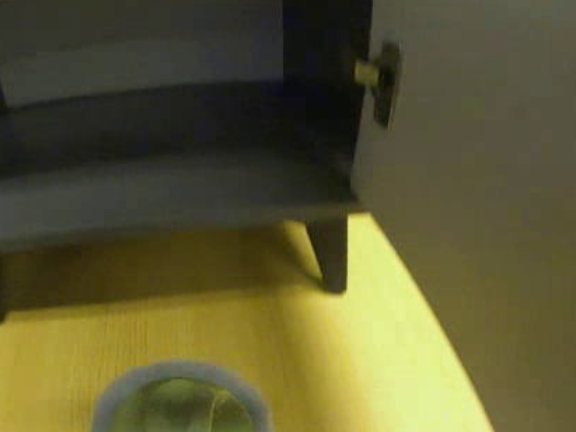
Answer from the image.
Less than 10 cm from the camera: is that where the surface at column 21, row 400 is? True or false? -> false
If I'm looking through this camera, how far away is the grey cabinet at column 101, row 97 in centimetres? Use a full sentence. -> From the lens, the grey cabinet at column 101, row 97 is about 55.3 cm away.
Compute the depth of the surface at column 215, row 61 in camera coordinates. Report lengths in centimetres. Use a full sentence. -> The scene depth at the surface at column 215, row 61 is 57.8 cm.
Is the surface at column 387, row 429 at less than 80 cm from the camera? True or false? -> true
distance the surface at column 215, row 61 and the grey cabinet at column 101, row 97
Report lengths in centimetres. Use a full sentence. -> A straight line from the surface at column 215, row 61 to the grey cabinet at column 101, row 97 would be 15.9 cm long.
